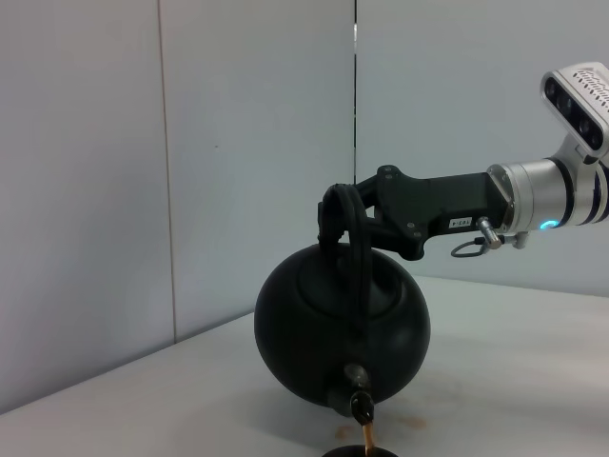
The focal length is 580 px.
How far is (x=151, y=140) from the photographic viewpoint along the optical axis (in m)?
0.594

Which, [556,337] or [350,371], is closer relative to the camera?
[350,371]

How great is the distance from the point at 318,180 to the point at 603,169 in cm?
48.2

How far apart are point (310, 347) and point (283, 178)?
0.444 m

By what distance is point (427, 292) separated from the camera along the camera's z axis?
0.826 meters

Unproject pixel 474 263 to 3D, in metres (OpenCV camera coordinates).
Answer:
(0.266, 0.049, 0.878)

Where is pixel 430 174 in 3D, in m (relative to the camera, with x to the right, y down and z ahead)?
(0.203, -0.086, 0.888)

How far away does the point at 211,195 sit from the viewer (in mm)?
673

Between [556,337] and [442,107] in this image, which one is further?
[442,107]

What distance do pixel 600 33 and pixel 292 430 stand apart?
2.102ft

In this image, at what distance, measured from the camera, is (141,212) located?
0.590 metres

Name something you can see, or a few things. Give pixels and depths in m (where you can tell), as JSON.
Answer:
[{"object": "pot", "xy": [343, 328], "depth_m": 0.366}, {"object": "grey panelled wall", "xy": [238, 143], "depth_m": 0.704}, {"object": "black arched handle", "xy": [344, 221]}]

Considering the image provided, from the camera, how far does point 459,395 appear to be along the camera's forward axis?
487 millimetres

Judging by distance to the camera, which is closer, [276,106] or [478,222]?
[478,222]

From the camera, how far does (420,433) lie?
425 millimetres

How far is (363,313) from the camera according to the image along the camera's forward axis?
1.187 ft

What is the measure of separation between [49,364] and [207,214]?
234mm

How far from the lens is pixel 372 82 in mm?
915
